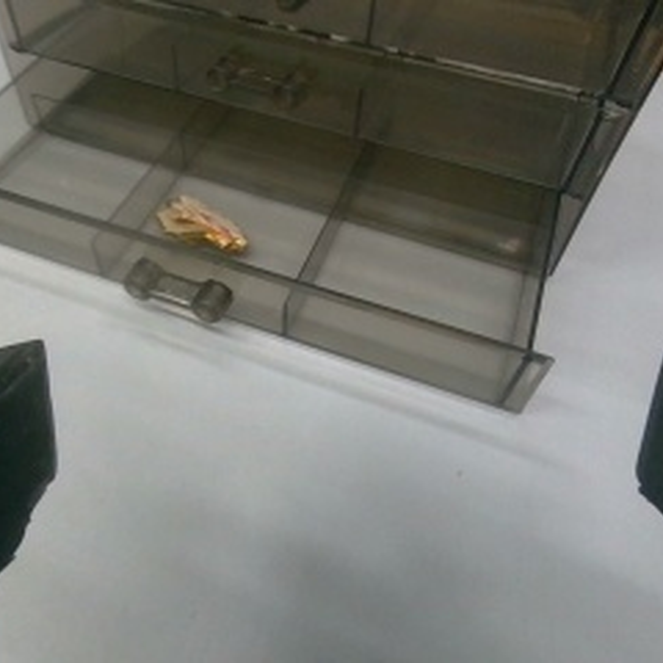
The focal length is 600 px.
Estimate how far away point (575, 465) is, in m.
0.177
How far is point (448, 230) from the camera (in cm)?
22.9
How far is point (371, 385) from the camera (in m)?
0.193
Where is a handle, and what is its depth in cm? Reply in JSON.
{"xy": [175, 291], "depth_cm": 19.6}
